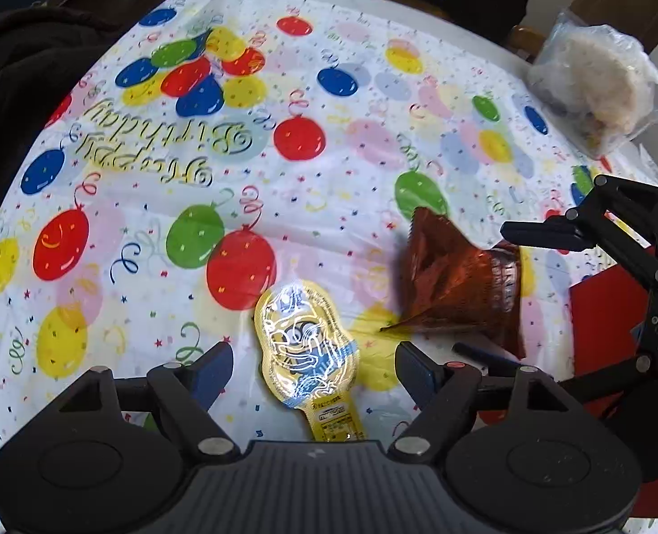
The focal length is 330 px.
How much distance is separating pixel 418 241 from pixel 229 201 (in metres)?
0.121

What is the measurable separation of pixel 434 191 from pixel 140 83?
0.889 feet

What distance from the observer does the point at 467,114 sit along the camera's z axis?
1.016 ft

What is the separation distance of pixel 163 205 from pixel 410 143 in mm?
201

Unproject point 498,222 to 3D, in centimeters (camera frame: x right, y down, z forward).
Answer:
(14.5, -3.8, 25.9)

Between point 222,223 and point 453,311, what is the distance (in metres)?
0.146

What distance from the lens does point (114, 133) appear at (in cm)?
20.7

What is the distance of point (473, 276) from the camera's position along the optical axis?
174mm

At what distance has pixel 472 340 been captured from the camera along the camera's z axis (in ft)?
0.698

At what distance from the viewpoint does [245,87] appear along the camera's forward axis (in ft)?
0.822

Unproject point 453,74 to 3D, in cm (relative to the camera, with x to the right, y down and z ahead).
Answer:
(15.3, -23.2, 33.8)

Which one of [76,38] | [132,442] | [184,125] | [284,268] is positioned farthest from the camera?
[76,38]

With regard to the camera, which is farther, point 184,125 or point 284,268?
point 184,125

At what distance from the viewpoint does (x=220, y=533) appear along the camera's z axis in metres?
0.036

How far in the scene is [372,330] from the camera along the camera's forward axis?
0.198 metres

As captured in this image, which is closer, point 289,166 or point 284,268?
point 284,268

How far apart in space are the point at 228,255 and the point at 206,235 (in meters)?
0.019

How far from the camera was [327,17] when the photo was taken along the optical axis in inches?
12.98

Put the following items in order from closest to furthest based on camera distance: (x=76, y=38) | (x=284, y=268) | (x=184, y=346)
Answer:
(x=184, y=346), (x=284, y=268), (x=76, y=38)

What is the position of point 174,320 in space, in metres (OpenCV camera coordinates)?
(-0.087, 0.030, 0.173)

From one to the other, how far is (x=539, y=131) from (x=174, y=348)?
1.494ft

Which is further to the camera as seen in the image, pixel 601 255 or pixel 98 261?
pixel 601 255

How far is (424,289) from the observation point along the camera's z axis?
18.6 cm
